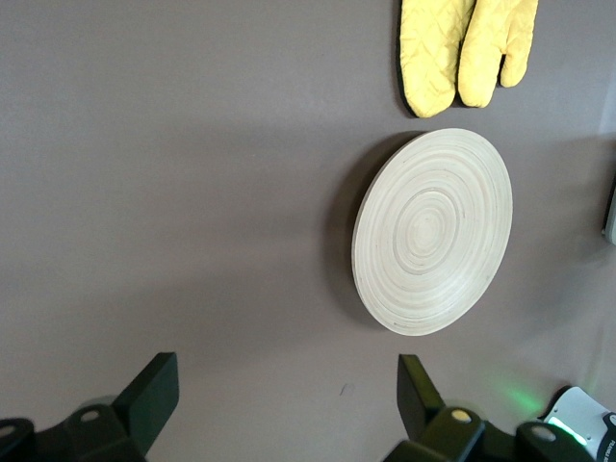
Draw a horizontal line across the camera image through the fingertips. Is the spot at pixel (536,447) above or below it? below
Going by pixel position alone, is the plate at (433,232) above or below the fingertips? above
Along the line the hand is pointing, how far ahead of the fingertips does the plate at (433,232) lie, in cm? 39.7
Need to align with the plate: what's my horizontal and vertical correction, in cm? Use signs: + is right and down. [19.2, -3.2]
